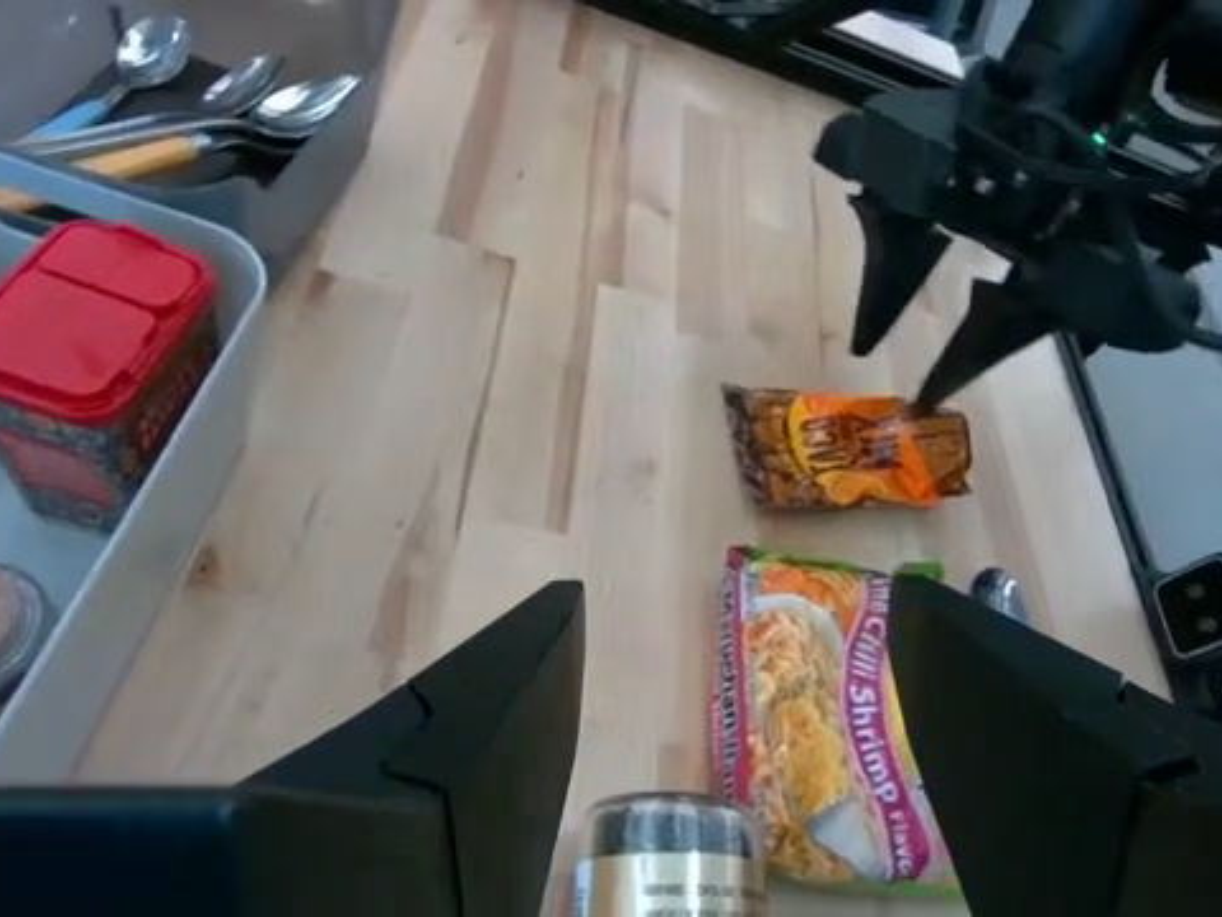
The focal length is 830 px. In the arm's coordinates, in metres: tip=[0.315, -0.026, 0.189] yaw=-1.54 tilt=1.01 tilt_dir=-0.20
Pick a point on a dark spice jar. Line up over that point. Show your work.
Dark spice jar: pixel (80, 355)
Going straight down, the gripper lands at: (487, 868)
Offset right in the image ≈ -0.140 m
Offset up in the image ≈ 0.107 m
Image right, in the arm's axes = (cos(yaw), sin(yaw)) = (cos(-1.54), sin(-1.54)) = (0.031, -1.000)
Image up, in the arm's axes = (-sin(yaw), cos(yaw)) = (1.000, 0.031)
Move = offset right × image right + offset up × image up = -0.140 × (0.031, -1.000) + 0.107 × (1.000, 0.031) = (0.103, 0.143) m
Goal = tip + move = (0.315, -0.026) + (0.103, 0.143) = (0.418, 0.117) m
Length of the move = √(0.103² + 0.143²) = 0.176 m
Lined up to begin with (within 0.02 m)? 0.176 ≥ 0.02, so no
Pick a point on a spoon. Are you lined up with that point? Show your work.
Spoon: pixel (154, 49)
Going straight down, the gripper lands at: (487, 868)
Offset right in the image ≈ -0.209 m
Offset up in the image ≈ 0.347 m
Image right, in the arm's axes = (cos(yaw), sin(yaw)) = (cos(-1.54), sin(-1.54)) = (0.031, -1.000)
Image up, in the arm's axes = (-sin(yaw), cos(yaw)) = (1.000, 0.031)
Move = offset right × image right + offset up × image up = -0.209 × (0.031, -1.000) + 0.347 × (1.000, 0.031) = (0.341, 0.220) m
Goal = tip + move = (0.315, -0.026) + (0.341, 0.220) = (0.656, 0.194) m
Length of the move = √(0.341² + 0.220²) = 0.406 m
Lined up (within 0.02 m)? 0.406 ≥ 0.02, so no
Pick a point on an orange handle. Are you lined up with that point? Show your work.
Orange handle: pixel (141, 161)
Going straight down, the gripper lands at: (487, 868)
Offset right in the image ≈ -0.178 m
Offset up in the image ≈ 0.248 m
Image right, in the arm's axes = (cos(yaw), sin(yaw)) = (cos(-1.54), sin(-1.54)) = (0.031, -1.000)
Image up, in the arm's axes = (-sin(yaw), cos(yaw)) = (1.000, 0.031)
Move = offset right × image right + offset up × image up = -0.178 × (0.031, -1.000) + 0.248 × (1.000, 0.031) = (0.242, 0.186) m
Goal = tip + move = (0.315, -0.026) + (0.242, 0.186) = (0.557, 0.160) m
Length of the move = √(0.242² + 0.186²) = 0.305 m
Lined up (within 0.02 m)? 0.305 ≥ 0.02, so no
